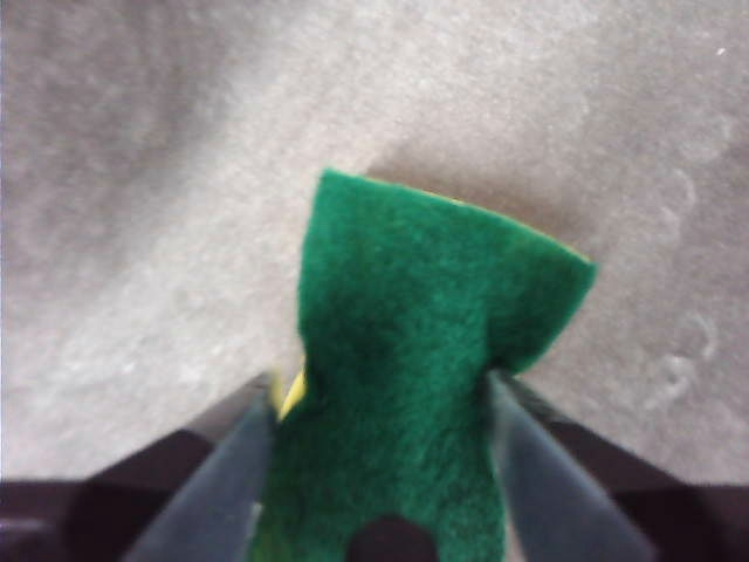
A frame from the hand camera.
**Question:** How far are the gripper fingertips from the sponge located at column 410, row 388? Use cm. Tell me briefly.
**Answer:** Approximately 1.5 cm.

